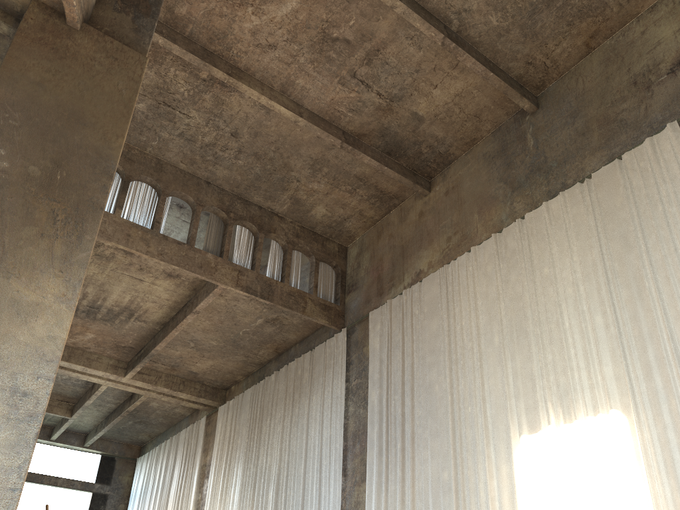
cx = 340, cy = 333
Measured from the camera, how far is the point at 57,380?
826 inches

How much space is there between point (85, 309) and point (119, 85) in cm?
1206

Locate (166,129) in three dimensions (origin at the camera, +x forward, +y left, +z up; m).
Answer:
(13.36, 3.98, 4.67)

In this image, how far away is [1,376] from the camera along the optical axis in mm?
4050

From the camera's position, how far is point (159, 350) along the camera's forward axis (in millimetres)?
17266

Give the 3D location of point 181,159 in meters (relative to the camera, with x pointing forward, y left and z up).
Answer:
(14.17, 3.85, 4.23)

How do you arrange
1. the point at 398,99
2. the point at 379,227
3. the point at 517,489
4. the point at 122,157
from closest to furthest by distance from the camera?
the point at 517,489
the point at 398,99
the point at 122,157
the point at 379,227

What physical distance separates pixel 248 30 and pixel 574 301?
25.7ft

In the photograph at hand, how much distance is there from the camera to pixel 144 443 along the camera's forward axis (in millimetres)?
27350

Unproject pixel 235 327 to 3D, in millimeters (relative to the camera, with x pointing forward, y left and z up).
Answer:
(16963, 3040, 200)

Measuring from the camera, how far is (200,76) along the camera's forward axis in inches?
475

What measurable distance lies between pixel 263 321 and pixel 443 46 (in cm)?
866

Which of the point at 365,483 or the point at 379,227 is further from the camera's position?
the point at 379,227

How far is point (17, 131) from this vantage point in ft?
15.7

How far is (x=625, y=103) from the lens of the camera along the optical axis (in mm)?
10195

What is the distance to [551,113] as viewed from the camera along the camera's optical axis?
11.7m

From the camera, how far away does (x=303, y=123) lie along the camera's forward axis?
12.6 meters

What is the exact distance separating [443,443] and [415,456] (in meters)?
0.83

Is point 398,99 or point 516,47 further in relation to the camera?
point 398,99

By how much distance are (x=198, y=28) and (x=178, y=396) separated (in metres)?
12.7

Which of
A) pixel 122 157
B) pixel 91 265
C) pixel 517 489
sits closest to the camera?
pixel 517 489

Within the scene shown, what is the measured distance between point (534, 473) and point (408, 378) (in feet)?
12.6

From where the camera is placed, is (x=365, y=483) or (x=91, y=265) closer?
(x=365, y=483)
